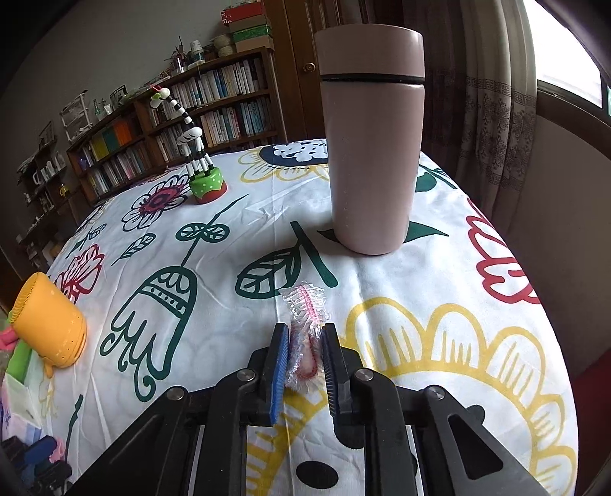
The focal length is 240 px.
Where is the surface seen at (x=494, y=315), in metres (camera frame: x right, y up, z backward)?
(0.130, -0.032, -0.123)

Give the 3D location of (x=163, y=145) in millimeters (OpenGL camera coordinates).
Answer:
(-906, 775, -1127)

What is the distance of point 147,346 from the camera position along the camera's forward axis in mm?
142

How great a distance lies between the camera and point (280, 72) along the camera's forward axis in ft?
3.318

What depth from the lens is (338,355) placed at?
92 mm

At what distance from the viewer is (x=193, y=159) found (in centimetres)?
24.7

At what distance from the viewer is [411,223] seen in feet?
0.640

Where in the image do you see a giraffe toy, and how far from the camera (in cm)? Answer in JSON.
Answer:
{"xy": [207, 182], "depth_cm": 25.7}

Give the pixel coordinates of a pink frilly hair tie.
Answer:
[306,301]

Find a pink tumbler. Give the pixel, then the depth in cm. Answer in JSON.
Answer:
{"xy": [372, 141], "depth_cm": 11.3}

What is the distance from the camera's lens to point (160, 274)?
0.628 ft

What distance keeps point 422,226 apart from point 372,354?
127 mm

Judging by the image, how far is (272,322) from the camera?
148 millimetres

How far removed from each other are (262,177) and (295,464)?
30.5cm

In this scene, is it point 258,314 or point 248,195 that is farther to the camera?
point 248,195

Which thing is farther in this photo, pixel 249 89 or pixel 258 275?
pixel 249 89

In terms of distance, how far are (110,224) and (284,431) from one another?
428 mm

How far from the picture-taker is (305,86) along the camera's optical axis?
3.621 ft

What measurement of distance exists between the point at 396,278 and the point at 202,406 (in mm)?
142
